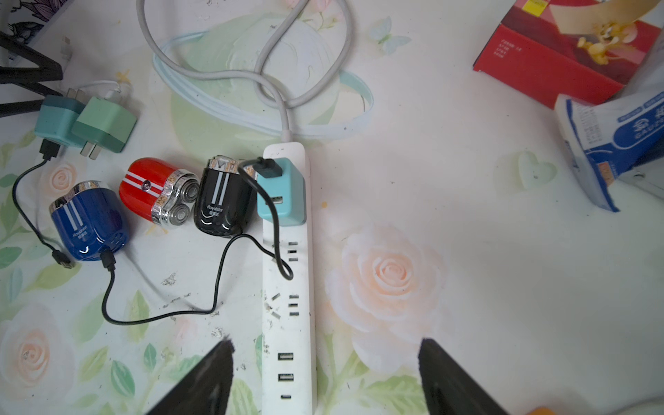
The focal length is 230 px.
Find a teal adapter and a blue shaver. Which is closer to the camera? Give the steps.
Teal adapter: at (61, 110), depth ≈ 25.5 cm
Blue shaver: at (86, 213), depth ≈ 22.2 cm
Depths: 22.2 < 25.5
Closer to the camera: blue shaver
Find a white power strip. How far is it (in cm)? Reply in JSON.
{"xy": [289, 332], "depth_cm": 19.0}
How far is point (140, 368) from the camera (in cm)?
22.2
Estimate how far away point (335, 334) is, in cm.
20.9
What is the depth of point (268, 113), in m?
0.26
